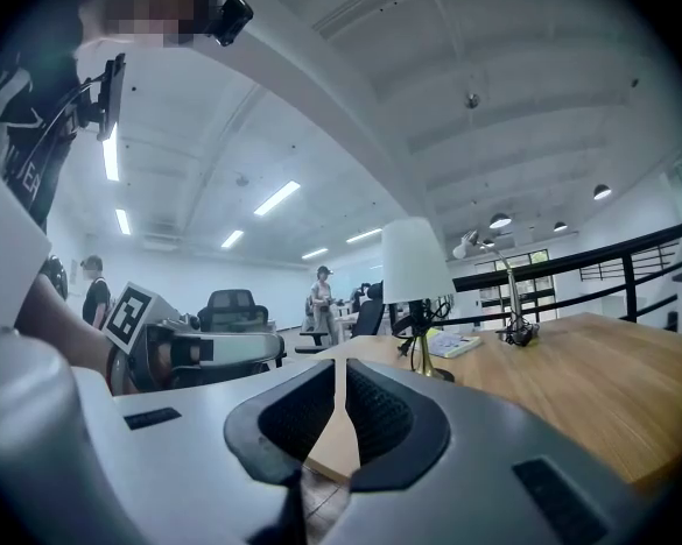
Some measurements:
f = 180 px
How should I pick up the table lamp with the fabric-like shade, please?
Gently, by its stem or base.
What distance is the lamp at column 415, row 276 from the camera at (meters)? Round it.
I'd estimate 0.3 m.
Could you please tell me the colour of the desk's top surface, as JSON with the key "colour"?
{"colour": "light brown"}
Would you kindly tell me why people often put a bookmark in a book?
A bookmark helps them find the page where they stopped reading.
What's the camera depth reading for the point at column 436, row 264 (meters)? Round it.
Somewhere near 0.3 m.
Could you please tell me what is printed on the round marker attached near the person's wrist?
The marker is square, with a black-and-white pattern.
